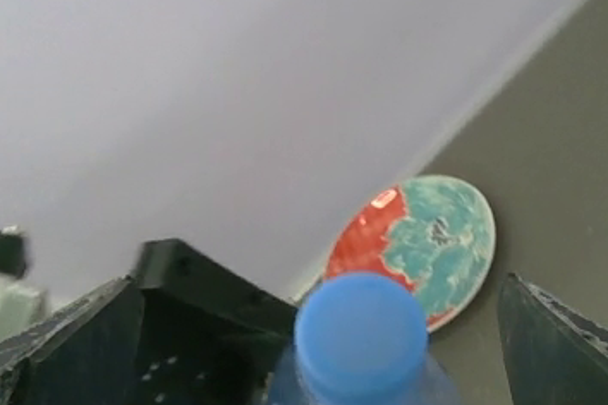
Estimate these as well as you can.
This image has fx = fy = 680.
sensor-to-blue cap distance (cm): 16.0
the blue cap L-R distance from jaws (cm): right: 1.0
